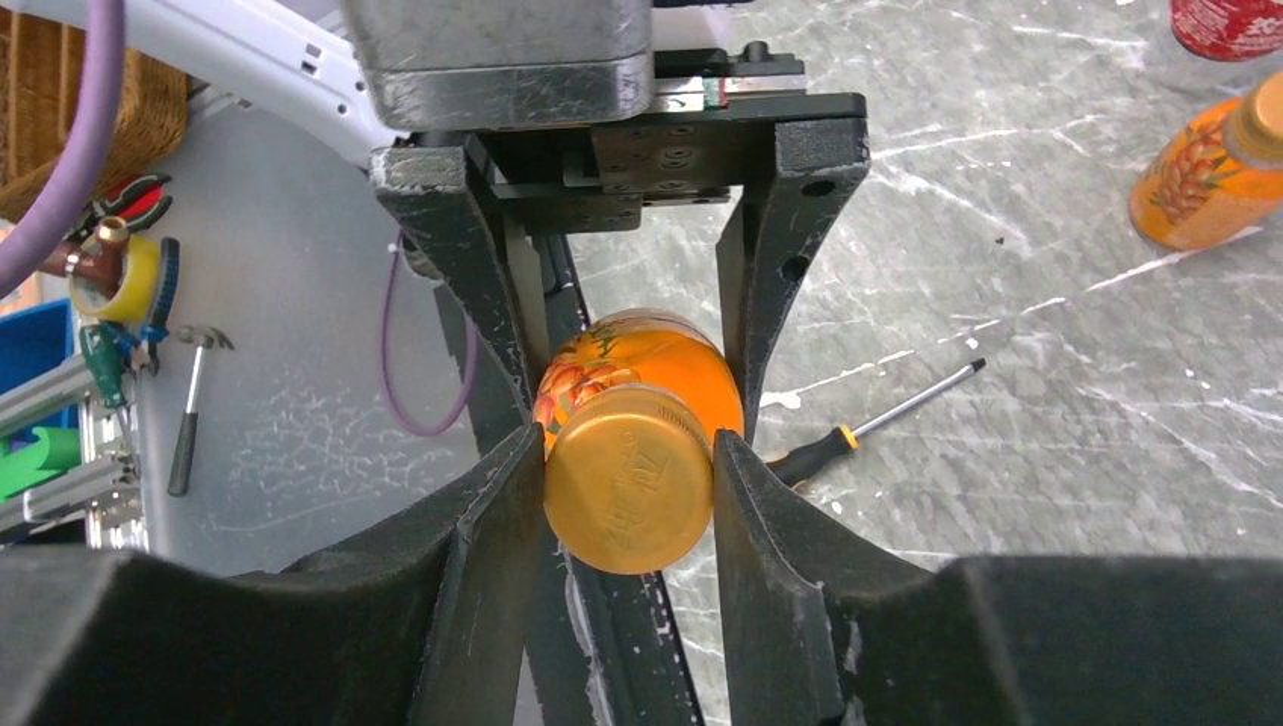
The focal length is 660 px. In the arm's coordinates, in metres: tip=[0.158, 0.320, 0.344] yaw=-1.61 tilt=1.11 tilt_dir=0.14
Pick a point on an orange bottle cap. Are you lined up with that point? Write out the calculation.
Orange bottle cap: at (630, 457)
Spot straight below the gripper: (627, 442)
Offset right in the image ≈ 0.004 m
Offset up in the image ≈ -0.005 m
Image right, in the arm's axes = (cos(yaw), sin(yaw)) = (cos(-1.61), sin(-1.61)) = (-0.039, -0.999)
Image up, in the arm's axes = (-sin(yaw), cos(yaw)) = (0.999, -0.039)
Move = offset right × image right + offset up × image up = 0.004 × (-0.039, -0.999) + (-0.005) × (0.999, -0.039) = (-0.005, -0.004) m
Target = tip + move = (0.158, 0.320) + (-0.005, -0.004) = (0.153, 0.316) m
Length of the move = √((-0.005)² + (-0.004)²) = 0.006 m
Lined up (within 0.02 m)? 0.006 < 0.02, so yes
